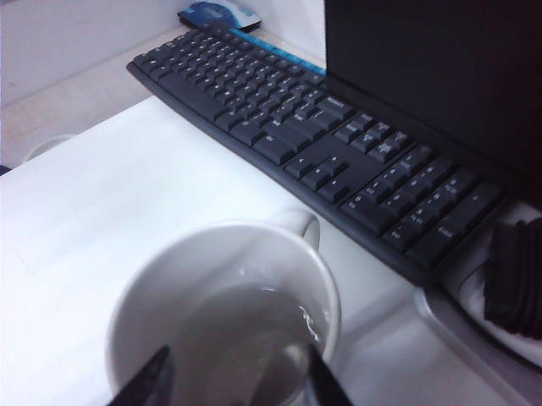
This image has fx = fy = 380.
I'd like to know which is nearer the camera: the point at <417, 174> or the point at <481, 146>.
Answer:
The point at <481, 146>.
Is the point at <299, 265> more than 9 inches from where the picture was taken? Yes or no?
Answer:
No.
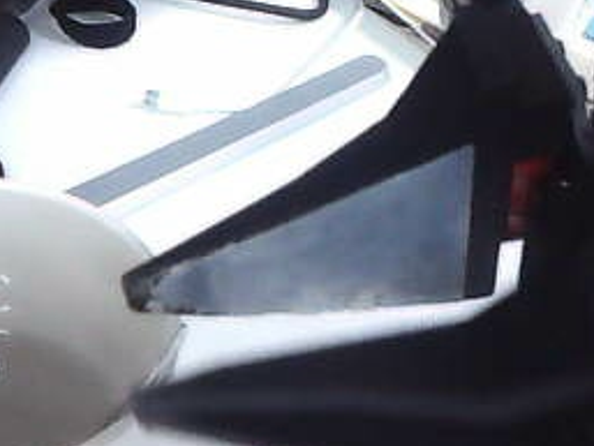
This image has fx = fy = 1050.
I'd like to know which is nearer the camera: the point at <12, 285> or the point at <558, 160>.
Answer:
The point at <558, 160>.
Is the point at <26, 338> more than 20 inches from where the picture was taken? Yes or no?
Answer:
No.
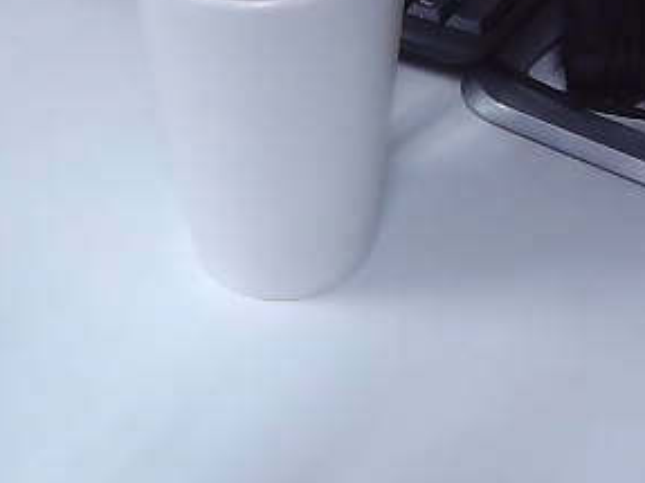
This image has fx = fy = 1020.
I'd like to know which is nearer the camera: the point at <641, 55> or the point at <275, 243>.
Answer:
The point at <275, 243>.
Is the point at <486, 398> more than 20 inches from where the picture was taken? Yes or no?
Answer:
No.
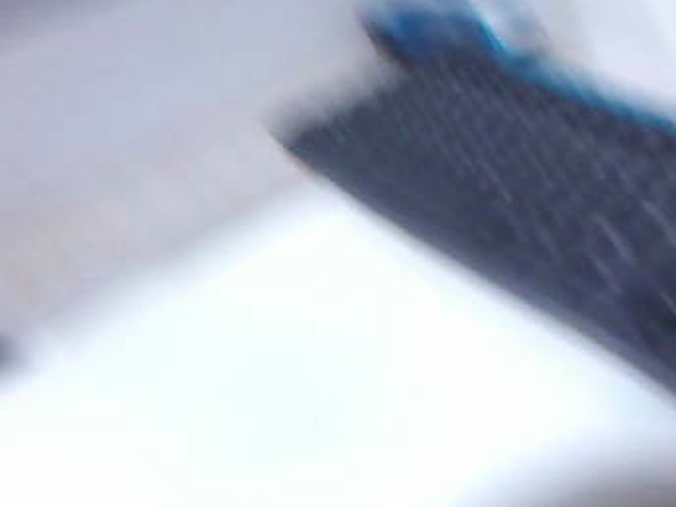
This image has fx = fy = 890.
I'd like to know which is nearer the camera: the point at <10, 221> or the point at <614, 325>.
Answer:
The point at <614, 325>.
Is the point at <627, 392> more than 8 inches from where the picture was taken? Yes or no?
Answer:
Yes.
